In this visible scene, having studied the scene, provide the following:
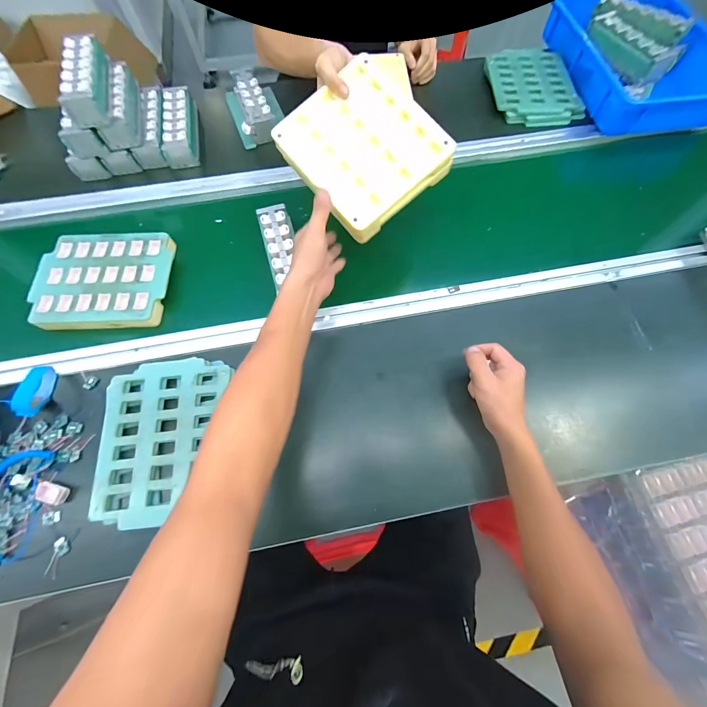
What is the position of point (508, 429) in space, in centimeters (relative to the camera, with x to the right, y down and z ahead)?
(19.7, 9.6, 38.2)

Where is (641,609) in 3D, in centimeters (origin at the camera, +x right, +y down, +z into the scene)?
(46.6, 41.4, 48.7)

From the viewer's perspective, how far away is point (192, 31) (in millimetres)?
1804

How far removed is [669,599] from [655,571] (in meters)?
0.04

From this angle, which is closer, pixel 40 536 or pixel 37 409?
pixel 40 536

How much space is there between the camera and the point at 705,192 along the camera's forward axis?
38.09 inches

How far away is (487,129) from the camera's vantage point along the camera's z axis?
70.1cm

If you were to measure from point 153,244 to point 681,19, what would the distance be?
119.0 cm

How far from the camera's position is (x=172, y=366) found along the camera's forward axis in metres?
0.47

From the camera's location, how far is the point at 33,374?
438 millimetres

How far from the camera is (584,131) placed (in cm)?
68.9

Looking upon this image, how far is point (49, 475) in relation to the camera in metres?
0.43

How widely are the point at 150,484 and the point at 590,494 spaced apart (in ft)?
2.41

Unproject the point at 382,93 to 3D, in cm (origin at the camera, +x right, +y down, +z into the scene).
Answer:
(4.1, -36.6, 42.3)

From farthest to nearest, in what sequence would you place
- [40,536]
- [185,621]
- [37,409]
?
1. [37,409]
2. [40,536]
3. [185,621]

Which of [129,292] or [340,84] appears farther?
[129,292]

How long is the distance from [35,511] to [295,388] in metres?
0.41

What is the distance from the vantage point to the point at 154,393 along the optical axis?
0.46 meters

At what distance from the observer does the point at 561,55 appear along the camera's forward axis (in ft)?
2.38

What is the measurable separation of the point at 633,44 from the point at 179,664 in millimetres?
1166

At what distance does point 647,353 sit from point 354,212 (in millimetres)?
546

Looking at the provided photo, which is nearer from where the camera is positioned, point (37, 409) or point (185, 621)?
point (185, 621)

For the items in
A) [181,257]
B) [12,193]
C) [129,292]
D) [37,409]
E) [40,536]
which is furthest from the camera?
[12,193]
